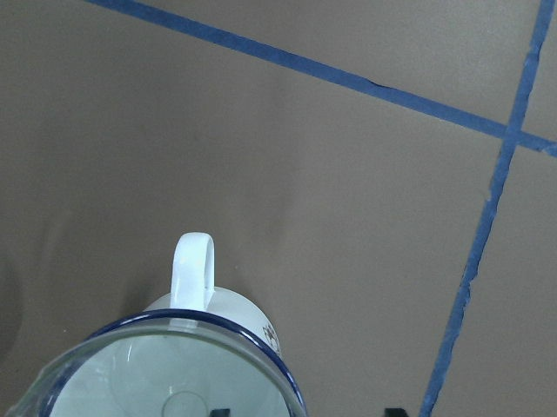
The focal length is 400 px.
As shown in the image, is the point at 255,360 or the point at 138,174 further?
the point at 138,174

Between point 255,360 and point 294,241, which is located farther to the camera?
point 294,241

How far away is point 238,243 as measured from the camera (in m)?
0.254

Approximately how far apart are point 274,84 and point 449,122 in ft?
0.380

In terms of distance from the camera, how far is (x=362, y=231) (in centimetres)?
25.8

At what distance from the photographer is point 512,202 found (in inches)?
10.40

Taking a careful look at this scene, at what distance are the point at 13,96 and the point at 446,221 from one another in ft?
0.928

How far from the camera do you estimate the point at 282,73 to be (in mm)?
257

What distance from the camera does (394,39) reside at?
261 millimetres

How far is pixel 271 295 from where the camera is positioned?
25.5cm

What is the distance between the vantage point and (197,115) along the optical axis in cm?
25.4

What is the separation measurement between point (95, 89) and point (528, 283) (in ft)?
0.997

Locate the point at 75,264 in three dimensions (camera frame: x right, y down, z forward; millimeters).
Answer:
(-125, 33, 248)

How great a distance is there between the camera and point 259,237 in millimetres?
255

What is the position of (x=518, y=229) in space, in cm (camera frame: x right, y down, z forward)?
(15.6, 1.2, 26.4)

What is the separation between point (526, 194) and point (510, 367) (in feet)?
0.373

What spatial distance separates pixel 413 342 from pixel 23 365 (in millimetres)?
243

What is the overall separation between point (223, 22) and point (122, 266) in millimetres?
166

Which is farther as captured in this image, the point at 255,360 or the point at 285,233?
the point at 285,233

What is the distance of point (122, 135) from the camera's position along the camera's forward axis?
251mm

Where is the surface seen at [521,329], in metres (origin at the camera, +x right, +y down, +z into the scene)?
(0.159, 0.078, 0.264)
